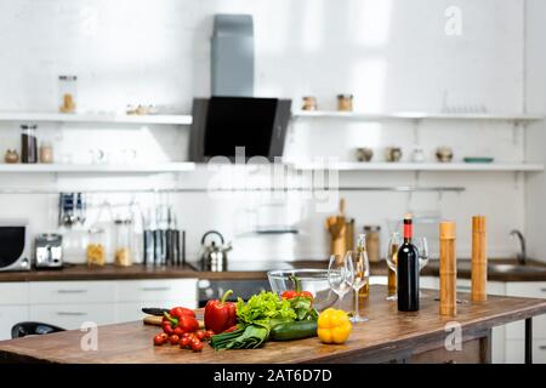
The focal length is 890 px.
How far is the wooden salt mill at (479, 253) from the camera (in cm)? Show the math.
Opposite edges: (479, 215), (479, 302)
Physical span ≈ 38.4 cm
Span in pixels = 302 − 215 = 87 px
Depth = focal length × physical span / span in pixels = 890 × 38.4 / 87 = 392.8 cm
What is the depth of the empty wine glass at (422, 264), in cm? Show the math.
Opposite edges: (416, 240), (421, 296)
Physical span ≈ 23.4 cm
Span in pixels = √((421 − 416)² + (296 − 240)²) = 56 px
Depth = focal length × physical span / span in pixels = 890 × 23.4 / 56 = 371.9 cm
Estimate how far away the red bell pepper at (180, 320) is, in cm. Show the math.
Opposite edges: (162, 321), (198, 321)
Physical span ≈ 12.1 cm
Span in pixels = 198 − 162 = 36 px
Depth = focal length × physical span / span in pixels = 890 × 12.1 / 36 = 299.1 cm
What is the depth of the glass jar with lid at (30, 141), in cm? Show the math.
Opposite edges: (29, 124), (28, 163)
Physical span ≈ 26.5 cm
Span in pixels = √((29 − 28)² + (163 − 124)²) = 39 px
Depth = focal length × physical span / span in pixels = 890 × 26.5 / 39 = 604.7 cm
